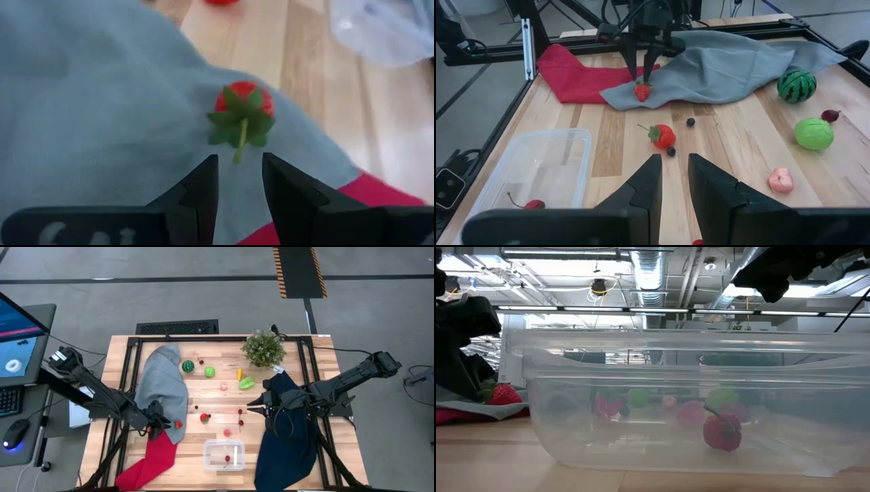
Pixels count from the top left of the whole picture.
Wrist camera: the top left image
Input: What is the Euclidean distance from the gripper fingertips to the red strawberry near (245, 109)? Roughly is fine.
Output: The red strawberry near (245, 109) is 0.03m away.
